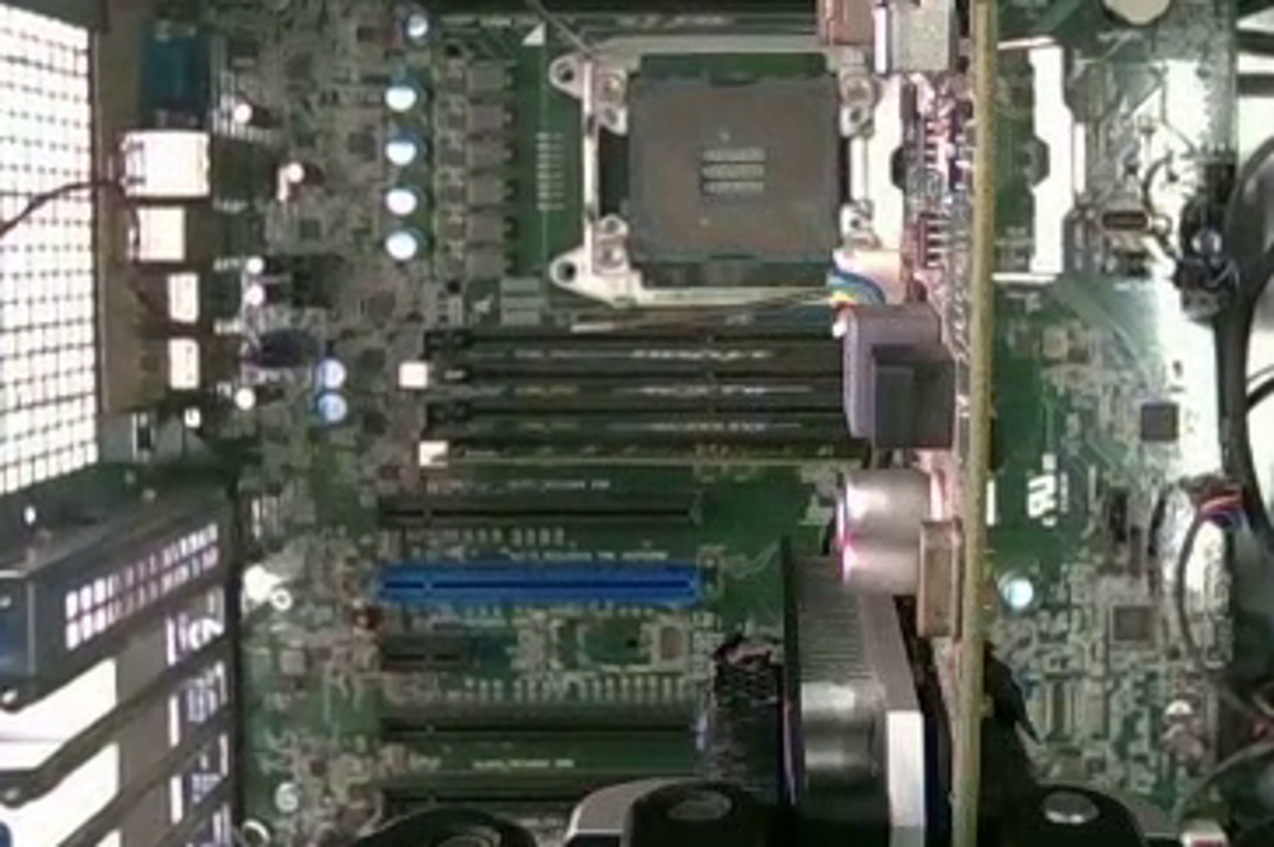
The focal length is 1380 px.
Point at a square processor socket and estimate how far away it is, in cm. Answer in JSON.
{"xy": [736, 159], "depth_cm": 38.7}
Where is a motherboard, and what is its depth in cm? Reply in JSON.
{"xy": [558, 204], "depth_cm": 38.8}
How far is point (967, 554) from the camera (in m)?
0.12
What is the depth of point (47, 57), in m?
0.33
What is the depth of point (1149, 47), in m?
0.39
